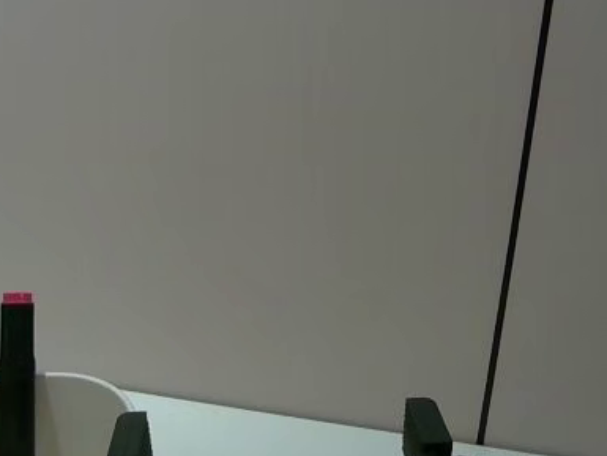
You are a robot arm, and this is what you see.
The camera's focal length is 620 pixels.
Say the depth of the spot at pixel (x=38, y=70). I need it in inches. 15.3 inches
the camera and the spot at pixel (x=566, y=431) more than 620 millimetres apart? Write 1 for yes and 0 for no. 0
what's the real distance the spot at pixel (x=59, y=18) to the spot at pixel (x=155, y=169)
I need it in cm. 10.9 centimetres
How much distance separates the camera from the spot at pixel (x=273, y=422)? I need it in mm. 429 millimetres
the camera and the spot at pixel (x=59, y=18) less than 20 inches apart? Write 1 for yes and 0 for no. 1
